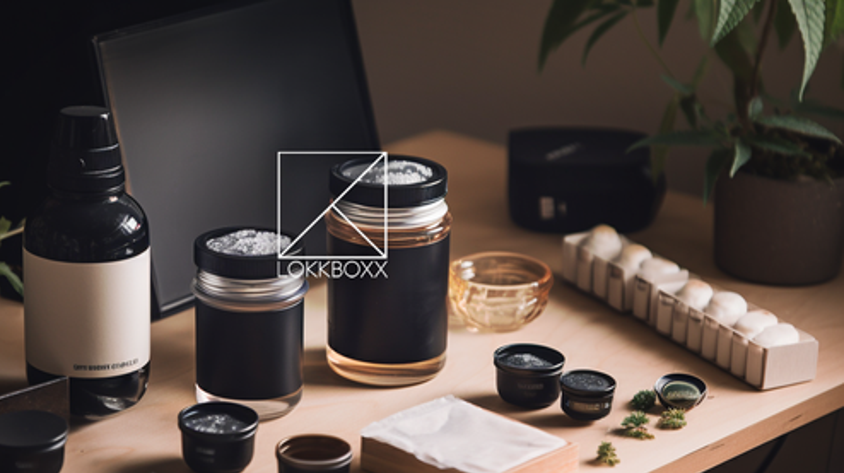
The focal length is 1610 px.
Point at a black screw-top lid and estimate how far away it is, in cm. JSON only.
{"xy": [393, 190], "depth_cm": 99.2}
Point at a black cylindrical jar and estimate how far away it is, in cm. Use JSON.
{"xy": [393, 267], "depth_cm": 100.6}
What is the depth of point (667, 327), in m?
1.110
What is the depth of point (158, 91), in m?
1.111
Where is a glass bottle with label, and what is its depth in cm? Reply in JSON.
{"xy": [87, 274], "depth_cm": 94.0}
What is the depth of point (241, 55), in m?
1.169
